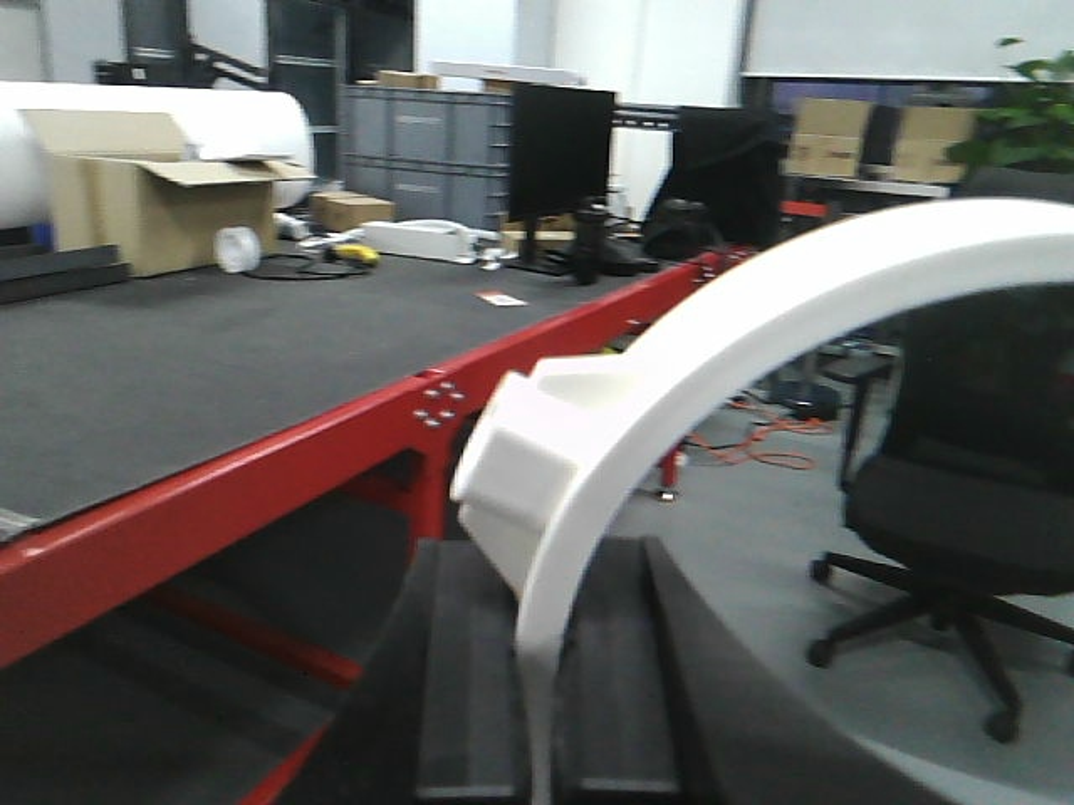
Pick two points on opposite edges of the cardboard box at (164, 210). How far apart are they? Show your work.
Real size ≈ 34.0 cm
Opposite edges: (163, 273), (167, 115)
Apparent size = √((167 − 163)² + (273 − 115)²) = 158 px
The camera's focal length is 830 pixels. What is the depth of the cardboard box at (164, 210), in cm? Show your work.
Distance = focal length × real size / apparent size = 830 × 34.0 / 158 = 178.6 cm
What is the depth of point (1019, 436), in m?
1.921
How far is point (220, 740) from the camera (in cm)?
160.9
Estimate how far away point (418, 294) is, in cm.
185.8
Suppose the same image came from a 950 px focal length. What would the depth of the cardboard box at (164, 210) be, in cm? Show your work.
Distance = focal length × real size / apparent size = 950 × 34.0 / 158 = 204.4 cm
